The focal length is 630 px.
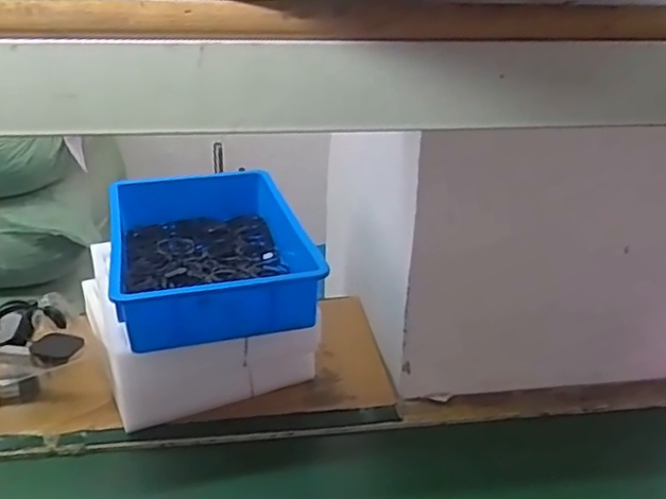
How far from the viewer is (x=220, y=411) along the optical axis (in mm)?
915

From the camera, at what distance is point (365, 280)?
1.109 m

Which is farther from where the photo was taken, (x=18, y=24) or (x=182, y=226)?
(x=182, y=226)

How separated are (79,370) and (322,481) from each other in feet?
1.315

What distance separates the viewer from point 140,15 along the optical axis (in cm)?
25.5

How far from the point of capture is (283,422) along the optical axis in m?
0.906

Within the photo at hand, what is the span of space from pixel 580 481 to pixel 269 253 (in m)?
0.560

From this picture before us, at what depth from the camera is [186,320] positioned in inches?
31.26

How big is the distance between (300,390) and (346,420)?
8.6 centimetres

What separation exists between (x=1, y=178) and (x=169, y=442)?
1.097m

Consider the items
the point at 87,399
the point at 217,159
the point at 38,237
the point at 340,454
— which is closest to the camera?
the point at 340,454

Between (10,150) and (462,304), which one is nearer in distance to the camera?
(462,304)

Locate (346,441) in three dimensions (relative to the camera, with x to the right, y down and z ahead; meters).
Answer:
(0.019, 0.265, 0.875)

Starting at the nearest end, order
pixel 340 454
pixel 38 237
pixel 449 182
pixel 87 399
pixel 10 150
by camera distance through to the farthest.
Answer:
1. pixel 449 182
2. pixel 340 454
3. pixel 87 399
4. pixel 10 150
5. pixel 38 237

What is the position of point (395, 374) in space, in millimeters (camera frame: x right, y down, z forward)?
(94, 187, 952)

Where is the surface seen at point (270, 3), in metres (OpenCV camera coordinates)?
(-0.026, -0.103, 0.264)

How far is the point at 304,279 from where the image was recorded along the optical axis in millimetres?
808

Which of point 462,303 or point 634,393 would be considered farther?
point 634,393

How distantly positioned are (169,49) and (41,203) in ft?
5.479

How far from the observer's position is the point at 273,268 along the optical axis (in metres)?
0.987

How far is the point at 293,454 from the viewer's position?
0.844 m

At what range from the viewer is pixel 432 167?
78.3cm

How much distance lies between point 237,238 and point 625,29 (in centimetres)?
82.4
